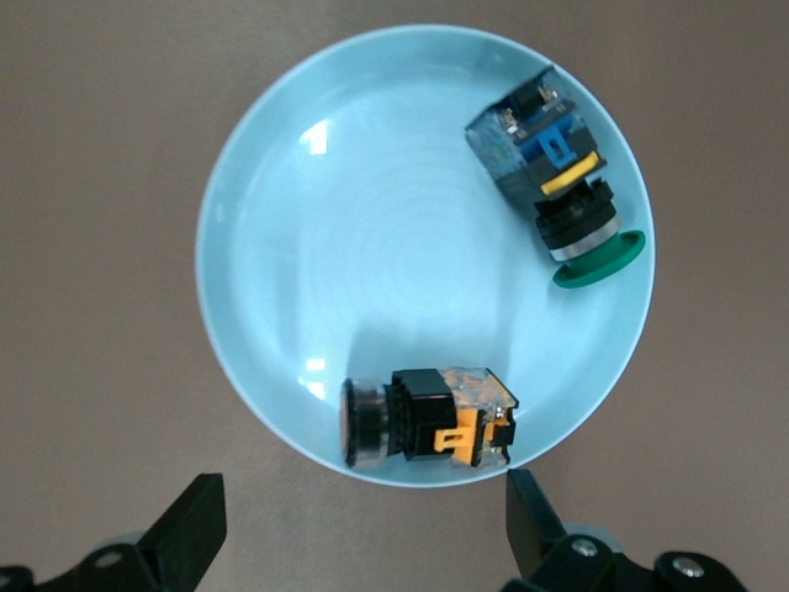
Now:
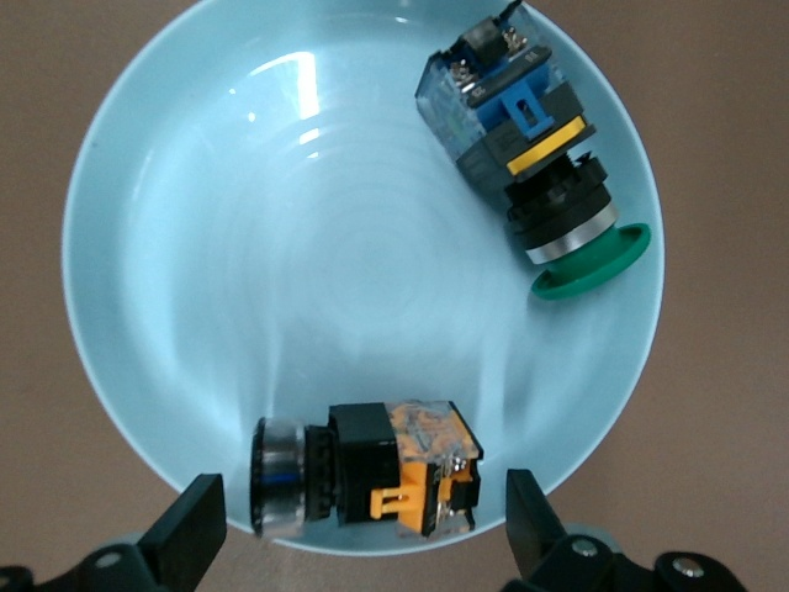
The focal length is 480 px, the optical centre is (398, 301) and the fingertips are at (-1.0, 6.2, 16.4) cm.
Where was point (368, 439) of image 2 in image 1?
[431, 393]
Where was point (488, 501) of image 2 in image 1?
[520, 442]
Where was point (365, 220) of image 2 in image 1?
[422, 225]
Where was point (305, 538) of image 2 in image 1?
[382, 469]
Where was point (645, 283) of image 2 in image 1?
[640, 275]
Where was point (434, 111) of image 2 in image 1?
[481, 142]
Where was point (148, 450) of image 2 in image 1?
[255, 403]
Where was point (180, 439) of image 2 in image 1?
[277, 396]
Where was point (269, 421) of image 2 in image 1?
[355, 379]
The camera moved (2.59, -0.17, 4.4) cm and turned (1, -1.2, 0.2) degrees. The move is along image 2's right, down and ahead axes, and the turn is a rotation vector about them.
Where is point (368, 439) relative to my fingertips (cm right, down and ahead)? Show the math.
Same point in image 1: (431, 393)
Lens distortion: small
Corrected for the turn = (431, 393) rotated by (-1, 1.2, -0.2) degrees = (442, 402)
Parallax in x = 442 - 368 = 74 px
Pixels from centre = 442 - 398 = 44 px
Depth = (focal length * move right - pixels from centre * move ahead) / parallax = (480 * 2.59 - 44 * 4.4) / 74 = (1243.2 - 193.6) / 74 = 1049.6 / 74 = 14.2 cm
Right of the camera = (x - centre x) * depth / focal length = (368 - 398) * 14.2 / 480 = -0.9 cm
Down from the camera = (y - centre y) * depth / focal length = (439 - 301) * 14.2 / 480 = 4.1 cm
From the fingertips = (right, down, depth) - fingertips = (-0.9, 4.1, 14.2) - (-1.0, 6.2, 16.4) = (0.1, -2.1, -2.2) cm
Would closing now pinch that exact spot? no
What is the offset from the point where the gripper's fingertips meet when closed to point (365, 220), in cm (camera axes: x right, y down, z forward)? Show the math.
Same point in image 1: (422, 225)
Lens distortion: small
Corrected for the turn = (422, 225) rotated by (-1, 1.2, -0.2) degrees = (432, 233)
Parallax in x = 432 - 365 = 67 px
Pixels from centre = 432 - 398 = 34 px
Depth = (focal length * move right - pixels from centre * move ahead) / parallax = (480 * 2.59 - 34 * 4.4) / 67 = (1243.2 - 149.6) / 67 = 1093.6 / 67 = 16.3 cm
Right of the camera = (x - centre x) * depth / focal length = (365 - 398) * 16.3 / 480 = -1.1 cm
Down from the camera = (y - centre y) * depth / focal length = (220 - 301) * 16.3 / 480 = -2.8 cm
From the fingertips = (right, down, depth) - fingertips = (-1.1, -2.8, 16.3) - (-1.0, 6.2, 16.4) = (-0.1, -9.0, -0.1) cm
Would closing now pinch that exact spot? no
